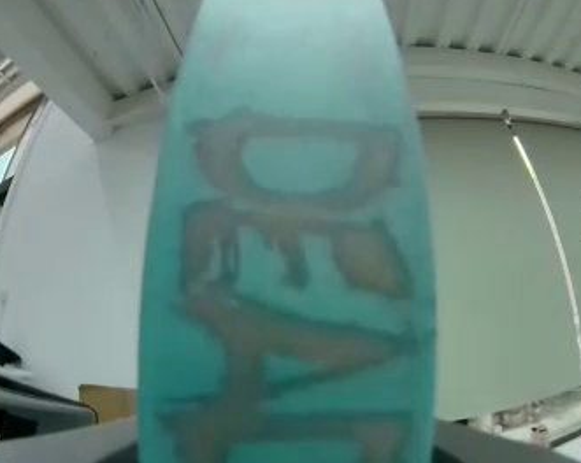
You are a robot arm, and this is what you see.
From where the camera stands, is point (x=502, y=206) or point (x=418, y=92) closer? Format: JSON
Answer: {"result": "point (x=502, y=206)"}
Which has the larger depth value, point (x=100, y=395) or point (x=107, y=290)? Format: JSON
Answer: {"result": "point (x=107, y=290)"}
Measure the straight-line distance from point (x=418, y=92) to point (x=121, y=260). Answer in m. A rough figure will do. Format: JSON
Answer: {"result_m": 2.0}
